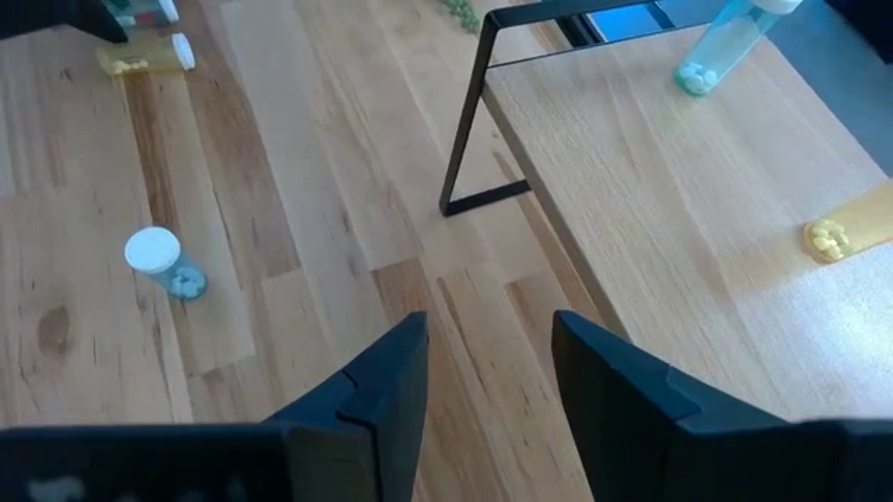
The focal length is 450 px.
Teleop here, how wide is the white-capped teal bottle seen at (156, 257) so I can set the jaws, in cm? Return JSON.
Answer:
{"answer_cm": 2.3}
